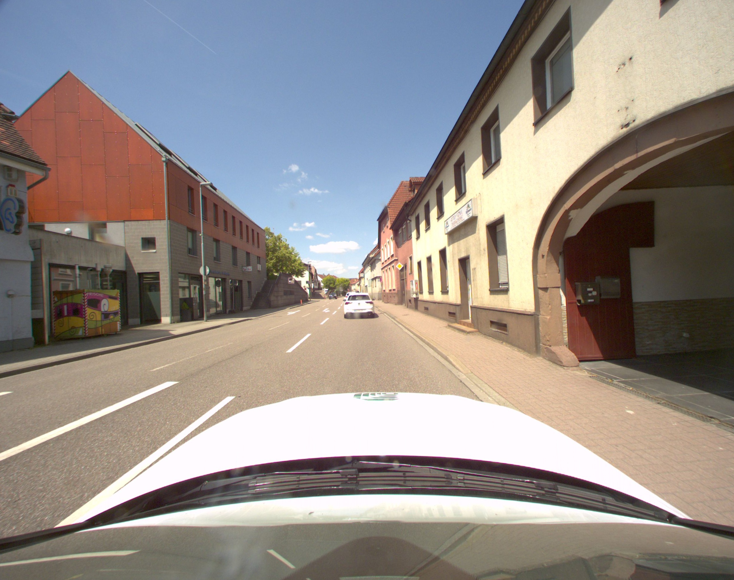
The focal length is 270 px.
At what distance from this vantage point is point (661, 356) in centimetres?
519

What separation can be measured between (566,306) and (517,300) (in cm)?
97

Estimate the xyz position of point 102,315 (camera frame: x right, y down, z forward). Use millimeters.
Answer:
(-11078, 1092, 11281)

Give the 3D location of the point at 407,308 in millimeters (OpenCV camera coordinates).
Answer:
(2497, 1399, 19468)

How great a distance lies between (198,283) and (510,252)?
789 inches

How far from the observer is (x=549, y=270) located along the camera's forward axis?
5.19 meters

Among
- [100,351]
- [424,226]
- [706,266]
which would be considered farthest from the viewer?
[424,226]

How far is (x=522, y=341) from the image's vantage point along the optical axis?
5.74m

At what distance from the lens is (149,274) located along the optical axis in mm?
16056

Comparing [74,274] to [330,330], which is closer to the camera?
[330,330]

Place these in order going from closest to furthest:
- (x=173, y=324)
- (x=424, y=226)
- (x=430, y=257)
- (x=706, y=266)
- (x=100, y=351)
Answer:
1. (x=706, y=266)
2. (x=100, y=351)
3. (x=430, y=257)
4. (x=424, y=226)
5. (x=173, y=324)

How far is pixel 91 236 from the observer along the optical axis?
15780mm

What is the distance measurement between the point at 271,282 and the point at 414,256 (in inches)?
909

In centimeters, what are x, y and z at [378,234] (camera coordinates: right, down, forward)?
(73, -634, 3279)

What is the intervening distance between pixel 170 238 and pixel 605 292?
19703 millimetres

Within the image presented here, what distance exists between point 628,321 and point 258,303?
29.5 meters

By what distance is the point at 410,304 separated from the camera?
19106mm

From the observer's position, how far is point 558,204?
4.71 meters

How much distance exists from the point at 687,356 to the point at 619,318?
4.24ft

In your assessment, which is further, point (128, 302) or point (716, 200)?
point (128, 302)

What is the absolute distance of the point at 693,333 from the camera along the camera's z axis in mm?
5332

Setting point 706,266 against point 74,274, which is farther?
point 74,274

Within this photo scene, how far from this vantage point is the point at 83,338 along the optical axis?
416 inches
